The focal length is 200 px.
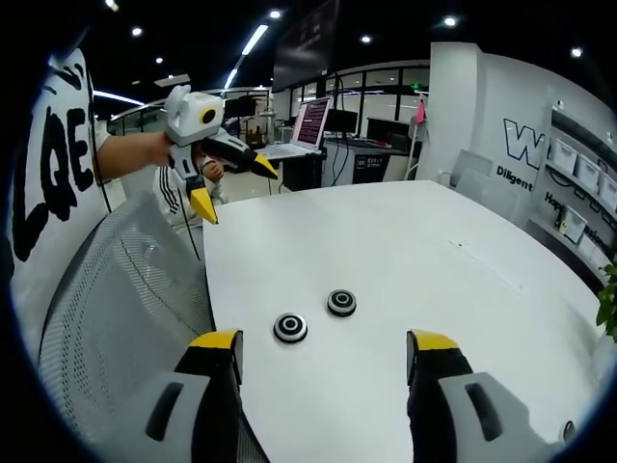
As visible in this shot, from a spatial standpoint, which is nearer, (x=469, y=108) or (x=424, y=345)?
(x=424, y=345)

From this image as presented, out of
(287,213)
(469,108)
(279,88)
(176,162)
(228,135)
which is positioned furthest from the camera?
(469,108)

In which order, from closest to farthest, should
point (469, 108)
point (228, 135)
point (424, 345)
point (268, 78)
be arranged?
point (424, 345)
point (228, 135)
point (469, 108)
point (268, 78)

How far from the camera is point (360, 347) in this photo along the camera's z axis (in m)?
0.236

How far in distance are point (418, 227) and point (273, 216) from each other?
403 mm

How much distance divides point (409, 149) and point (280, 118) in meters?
3.519

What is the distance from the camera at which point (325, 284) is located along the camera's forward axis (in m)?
0.335

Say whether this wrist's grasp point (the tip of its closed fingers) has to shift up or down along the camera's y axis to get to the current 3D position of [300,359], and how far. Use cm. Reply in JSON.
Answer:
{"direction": "down", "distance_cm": 8.8}

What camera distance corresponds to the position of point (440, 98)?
1.751 metres

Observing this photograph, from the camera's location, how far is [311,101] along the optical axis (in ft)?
2.609

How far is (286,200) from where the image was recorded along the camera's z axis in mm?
625

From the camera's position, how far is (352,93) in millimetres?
3713

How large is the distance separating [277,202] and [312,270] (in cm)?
31.9

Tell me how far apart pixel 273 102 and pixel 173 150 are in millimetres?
5169

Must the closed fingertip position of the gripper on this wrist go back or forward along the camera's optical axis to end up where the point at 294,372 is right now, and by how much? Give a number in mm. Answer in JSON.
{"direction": "forward", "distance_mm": 77}

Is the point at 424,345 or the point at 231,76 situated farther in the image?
the point at 231,76

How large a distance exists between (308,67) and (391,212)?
0.606 metres

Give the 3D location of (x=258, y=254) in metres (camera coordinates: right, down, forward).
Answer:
(-0.115, 0.034, 0.390)

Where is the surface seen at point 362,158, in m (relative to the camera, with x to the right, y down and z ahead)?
(0.501, -0.865, 2.107)

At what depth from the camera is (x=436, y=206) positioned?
684 millimetres

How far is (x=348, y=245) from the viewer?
435mm

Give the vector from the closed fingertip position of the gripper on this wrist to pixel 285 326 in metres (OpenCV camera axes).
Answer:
(-0.044, 0.051, 0.114)

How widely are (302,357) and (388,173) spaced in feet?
8.268

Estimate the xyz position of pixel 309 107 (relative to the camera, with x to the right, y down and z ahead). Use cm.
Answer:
(-3.5, -60.1, 81.4)

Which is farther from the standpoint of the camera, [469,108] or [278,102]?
[278,102]

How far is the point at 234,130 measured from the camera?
3.199 m

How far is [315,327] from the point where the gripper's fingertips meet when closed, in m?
0.149
